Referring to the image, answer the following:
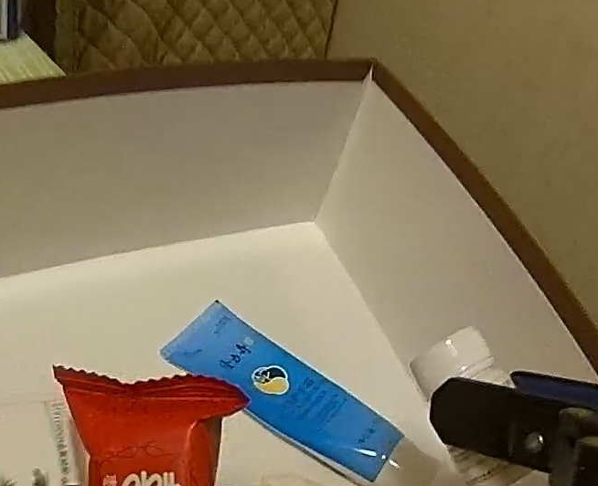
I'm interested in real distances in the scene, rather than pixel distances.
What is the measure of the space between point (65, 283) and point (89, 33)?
367 mm

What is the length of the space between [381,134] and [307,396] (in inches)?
5.41

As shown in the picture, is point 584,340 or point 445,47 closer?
point 584,340

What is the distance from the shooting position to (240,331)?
343mm

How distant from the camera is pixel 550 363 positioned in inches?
10.69

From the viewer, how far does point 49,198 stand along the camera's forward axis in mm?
304

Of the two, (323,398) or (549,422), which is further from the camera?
(323,398)

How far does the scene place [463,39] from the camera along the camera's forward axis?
0.777m

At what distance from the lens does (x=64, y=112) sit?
273mm

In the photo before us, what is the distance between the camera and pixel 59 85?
269 mm

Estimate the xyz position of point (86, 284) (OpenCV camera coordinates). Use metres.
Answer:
(-0.109, 0.021, 0.340)

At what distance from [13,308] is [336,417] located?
0.550 feet

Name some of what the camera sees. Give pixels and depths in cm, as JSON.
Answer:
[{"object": "blue tube", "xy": [291, 406], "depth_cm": 31.4}, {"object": "red candy packet", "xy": [149, 479], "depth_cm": 13.3}]

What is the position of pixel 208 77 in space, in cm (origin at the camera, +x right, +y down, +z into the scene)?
(-3.9, -7.6, 30.3)

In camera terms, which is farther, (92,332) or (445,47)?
(445,47)

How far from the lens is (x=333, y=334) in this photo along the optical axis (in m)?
0.366

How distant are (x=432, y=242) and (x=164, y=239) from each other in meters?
0.143

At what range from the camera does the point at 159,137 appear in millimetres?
311
